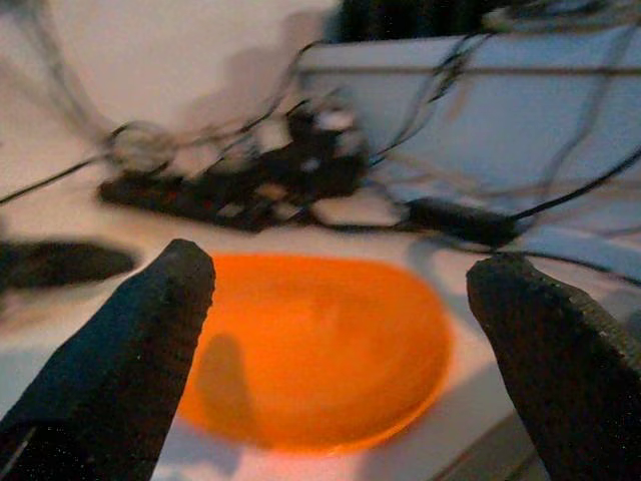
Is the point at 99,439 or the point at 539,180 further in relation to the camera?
the point at 539,180

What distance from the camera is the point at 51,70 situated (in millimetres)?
563

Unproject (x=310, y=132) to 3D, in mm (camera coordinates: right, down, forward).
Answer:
(-14, -153, 615)

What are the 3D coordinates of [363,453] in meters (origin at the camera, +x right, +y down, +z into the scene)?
(0.021, 0.110, 0.197)

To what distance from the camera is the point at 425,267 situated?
419mm

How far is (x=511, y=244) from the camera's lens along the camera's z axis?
469mm

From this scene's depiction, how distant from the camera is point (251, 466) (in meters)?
0.188

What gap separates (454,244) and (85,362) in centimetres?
46.9

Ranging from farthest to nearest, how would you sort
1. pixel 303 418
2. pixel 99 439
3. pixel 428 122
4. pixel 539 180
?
pixel 428 122 → pixel 539 180 → pixel 303 418 → pixel 99 439

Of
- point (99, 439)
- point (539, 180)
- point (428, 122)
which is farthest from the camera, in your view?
point (428, 122)

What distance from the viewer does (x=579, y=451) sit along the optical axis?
0.215 feet

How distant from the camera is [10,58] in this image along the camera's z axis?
53.4cm

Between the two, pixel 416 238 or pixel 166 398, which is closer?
pixel 166 398

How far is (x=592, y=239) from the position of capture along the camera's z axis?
1.366 feet

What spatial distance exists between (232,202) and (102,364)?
441 mm

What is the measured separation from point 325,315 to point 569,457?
24.2 cm

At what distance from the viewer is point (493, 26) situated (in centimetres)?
43.8

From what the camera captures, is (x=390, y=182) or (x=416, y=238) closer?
(x=416, y=238)

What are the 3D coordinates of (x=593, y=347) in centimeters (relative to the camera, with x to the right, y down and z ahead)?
(4.4, 1.9, 6.4)

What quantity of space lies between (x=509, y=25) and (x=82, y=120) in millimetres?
594

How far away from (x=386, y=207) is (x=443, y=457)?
1.372 ft

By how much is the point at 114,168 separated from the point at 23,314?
399 millimetres

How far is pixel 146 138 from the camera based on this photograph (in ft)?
2.150
